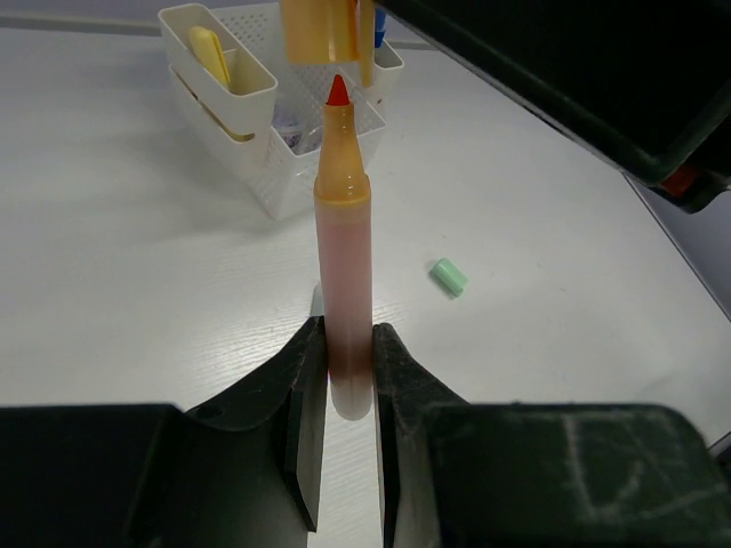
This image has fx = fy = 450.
Input: What is the Euclidean distance between the spot at pixel (168, 312) and the spot at pixel (337, 94)?
a) 17.9 cm
b) 34.3 cm
Output: b
Input: whats closer to the camera the spot at pixel (168, 312) or the spot at pixel (624, 198)
a) the spot at pixel (168, 312)
b) the spot at pixel (624, 198)
Output: a
Input: Distance, the spot at pixel (624, 198) to the spot at pixel (288, 517)?
a) 153.4 cm
b) 81.3 cm
Output: b
Input: Does the gap between the lens and the spot at pixel (337, 94) exceed 20 cm?
a) No
b) Yes
Output: a
Input: Depth reading at the spot at pixel (392, 204)?
a) 54.1 cm
b) 34.2 cm
Output: a
